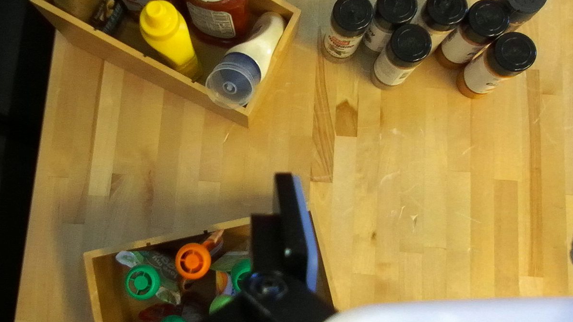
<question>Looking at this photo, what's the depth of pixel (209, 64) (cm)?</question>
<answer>64.1cm.</answer>
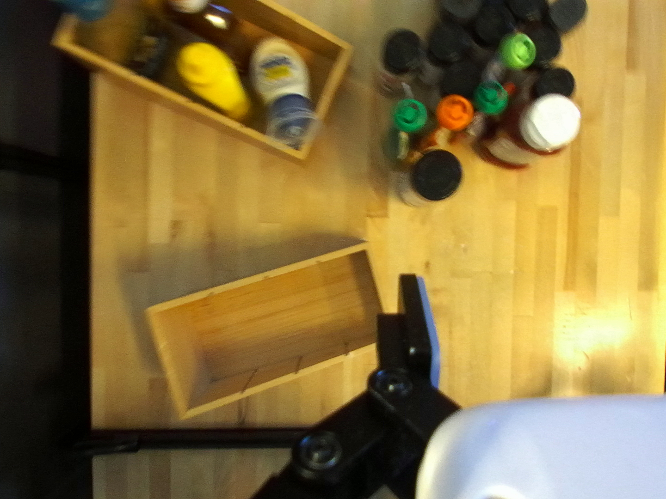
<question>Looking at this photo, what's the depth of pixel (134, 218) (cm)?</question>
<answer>64.2cm.</answer>
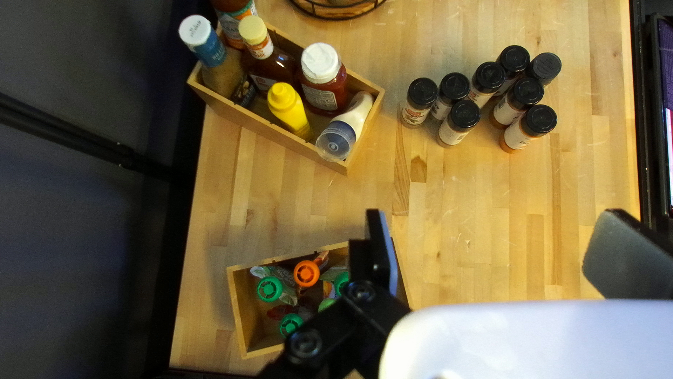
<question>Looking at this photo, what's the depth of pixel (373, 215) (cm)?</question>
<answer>14.1cm.</answer>
